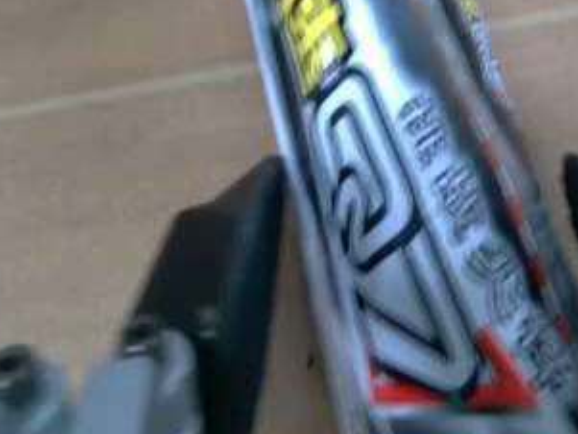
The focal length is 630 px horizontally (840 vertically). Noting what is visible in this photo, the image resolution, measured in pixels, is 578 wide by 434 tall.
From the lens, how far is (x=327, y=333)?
0.14m

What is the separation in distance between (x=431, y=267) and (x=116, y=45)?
0.345 ft

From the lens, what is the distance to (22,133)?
0.554 feet

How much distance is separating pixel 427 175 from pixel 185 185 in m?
0.07

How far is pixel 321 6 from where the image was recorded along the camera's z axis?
126mm

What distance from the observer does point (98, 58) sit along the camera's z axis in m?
0.17

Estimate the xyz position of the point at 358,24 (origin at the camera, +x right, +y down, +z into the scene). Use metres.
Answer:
(0.014, -0.028, 0.120)

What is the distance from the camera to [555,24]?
0.535 ft

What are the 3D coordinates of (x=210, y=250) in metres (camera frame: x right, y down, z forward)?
(-0.013, 0.004, 0.105)

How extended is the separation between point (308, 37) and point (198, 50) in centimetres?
5.2

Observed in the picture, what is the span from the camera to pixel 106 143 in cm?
16.6

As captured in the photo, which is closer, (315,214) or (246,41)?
(315,214)

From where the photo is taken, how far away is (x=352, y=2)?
0.12 meters

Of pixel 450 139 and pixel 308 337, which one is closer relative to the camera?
pixel 450 139

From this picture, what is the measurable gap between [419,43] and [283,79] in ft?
0.12

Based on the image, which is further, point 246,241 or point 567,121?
point 567,121

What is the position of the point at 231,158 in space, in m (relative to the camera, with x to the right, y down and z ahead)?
(-0.014, -0.011, 0.162)

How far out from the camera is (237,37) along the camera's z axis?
0.17m

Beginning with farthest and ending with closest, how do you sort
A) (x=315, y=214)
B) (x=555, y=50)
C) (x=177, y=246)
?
(x=555, y=50)
(x=315, y=214)
(x=177, y=246)

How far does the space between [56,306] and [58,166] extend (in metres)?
0.03

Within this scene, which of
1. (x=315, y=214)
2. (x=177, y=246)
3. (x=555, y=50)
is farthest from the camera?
(x=555, y=50)

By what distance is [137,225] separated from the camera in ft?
0.52
